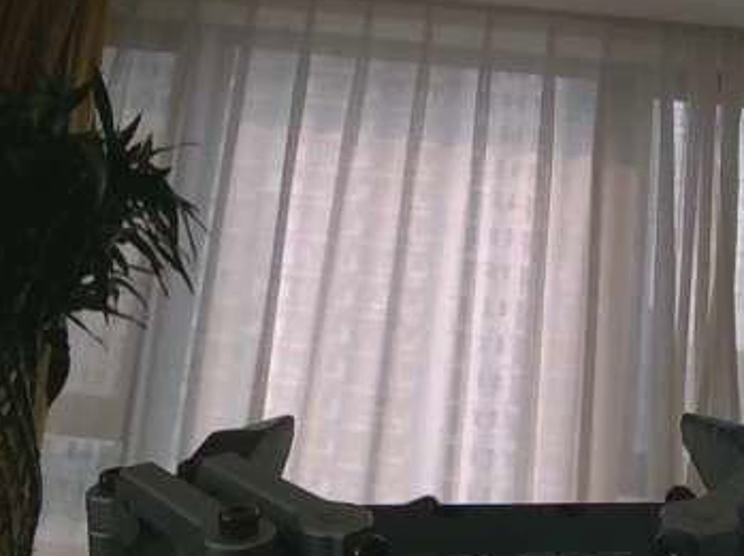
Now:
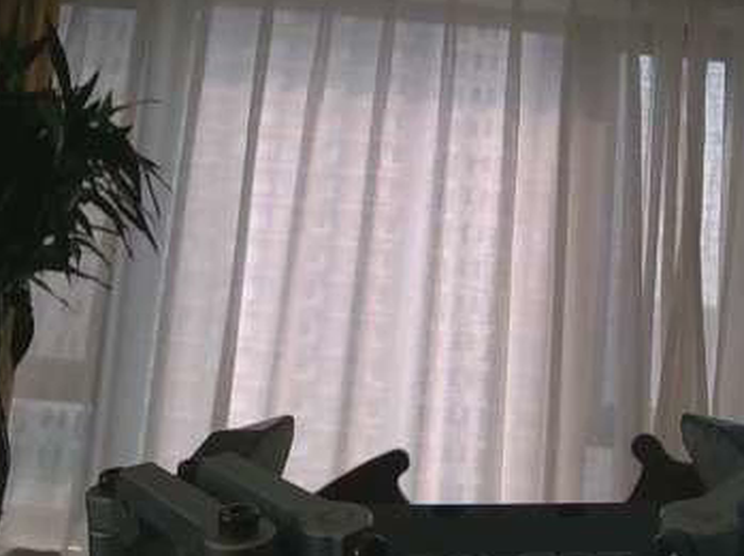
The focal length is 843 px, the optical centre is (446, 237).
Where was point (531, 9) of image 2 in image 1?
[565, 55]
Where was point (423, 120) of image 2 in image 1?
[456, 161]
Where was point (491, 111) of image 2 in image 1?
[523, 154]
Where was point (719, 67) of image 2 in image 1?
out of view
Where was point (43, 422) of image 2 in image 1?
[75, 458]
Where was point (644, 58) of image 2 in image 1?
[678, 104]
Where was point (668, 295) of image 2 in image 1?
[701, 341]
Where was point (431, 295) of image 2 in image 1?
[462, 337]
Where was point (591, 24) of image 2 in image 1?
[624, 69]
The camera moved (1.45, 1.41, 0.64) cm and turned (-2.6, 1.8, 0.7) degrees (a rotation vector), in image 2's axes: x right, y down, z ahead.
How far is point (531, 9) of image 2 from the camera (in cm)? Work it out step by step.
Match in image 1: (565, 55)
Lens distortion: small
Without the rotation = (565, 55) rotated by (2.6, -1.8, -0.7) degrees = (537, 14)
Shift in x = 537 − 531 = 6 px, too small to triangulate
Depth by eye ≈ 261.7 cm
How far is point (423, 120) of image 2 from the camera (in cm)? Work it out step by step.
Match in image 1: (456, 161)
Lens distortion: small
Without the rotation = (456, 161) rotated by (2.6, -1.8, -0.7) degrees = (428, 122)
Shift in x = 428 − 423 = 5 px, too small to triangulate
Depth by eye ≈ 255.4 cm
